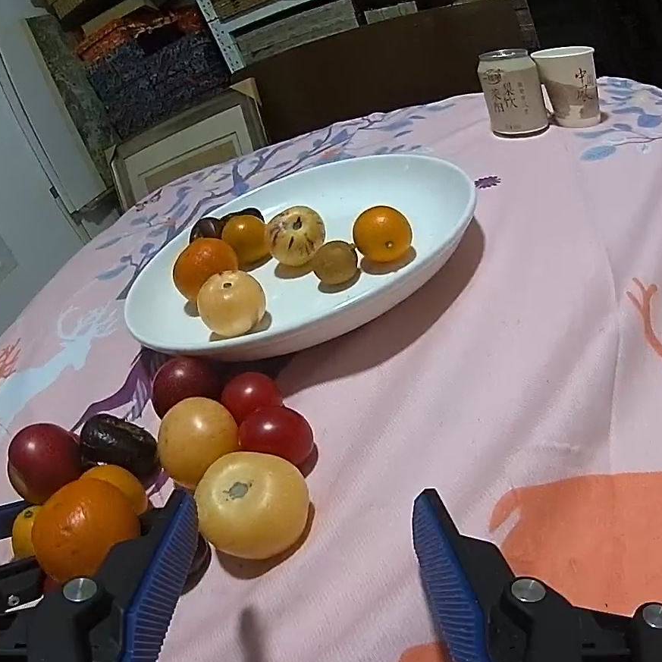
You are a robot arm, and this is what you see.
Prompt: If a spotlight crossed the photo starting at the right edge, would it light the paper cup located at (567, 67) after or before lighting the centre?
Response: before

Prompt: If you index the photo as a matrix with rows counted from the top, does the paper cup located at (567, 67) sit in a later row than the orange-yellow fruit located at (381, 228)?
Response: no

